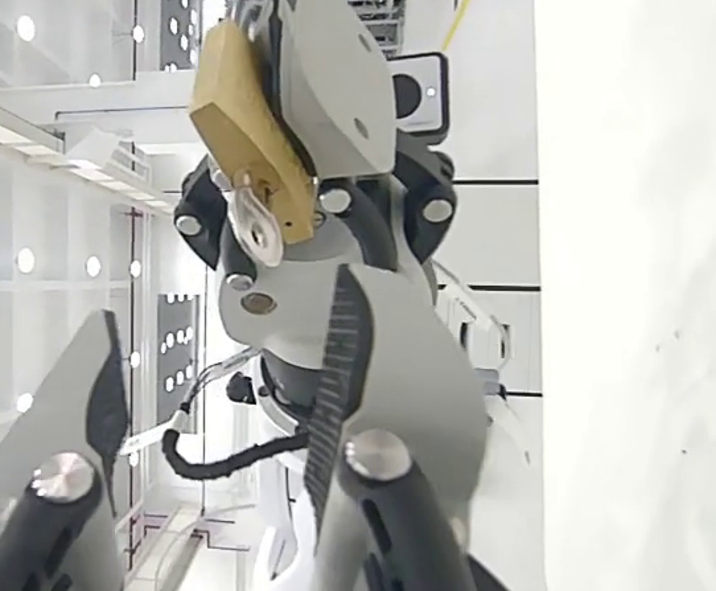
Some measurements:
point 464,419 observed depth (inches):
4.5
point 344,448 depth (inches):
4.1
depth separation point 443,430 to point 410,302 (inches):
0.8
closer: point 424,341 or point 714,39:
point 424,341
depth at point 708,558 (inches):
15.1
